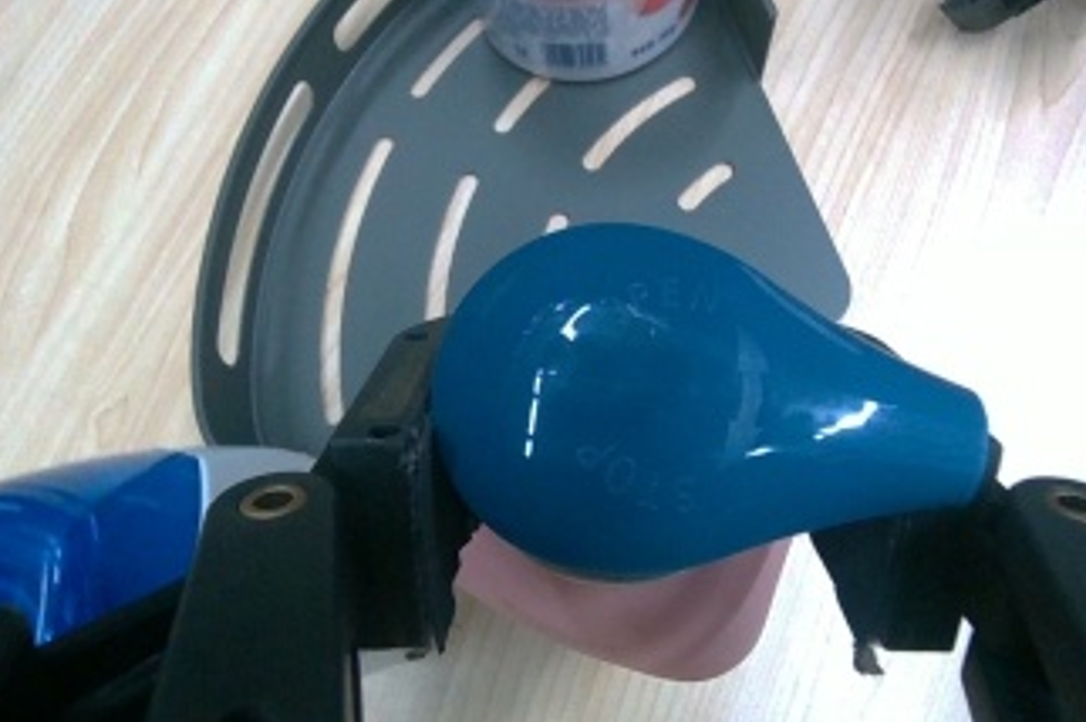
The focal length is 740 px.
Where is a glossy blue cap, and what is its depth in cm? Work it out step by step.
Pixel: (676, 426)
Edge pixels: (438, 443), (869, 342)
Size in the image = √((869 − 438)² + (443 − 342)²) = 443 px
Actual size ≈ 4.9 cm
Depth = focal length × actual size ÷ size in the image = 740 × 4.9 ÷ 443 = 8.2 cm
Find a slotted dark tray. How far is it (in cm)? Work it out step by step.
Pixel: (355, 123)
Edge pixels: (210, 235), (761, 91)
Size in the image = √((761 − 210)² + (235 − 91)²) = 570 px
Actual size ≈ 21.0 cm
Depth = focal length × actual size ÷ size in the image = 740 × 21.0 ÷ 570 = 27.3 cm
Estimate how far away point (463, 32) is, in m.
0.305
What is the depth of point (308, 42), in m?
0.273
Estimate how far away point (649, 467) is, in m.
0.076
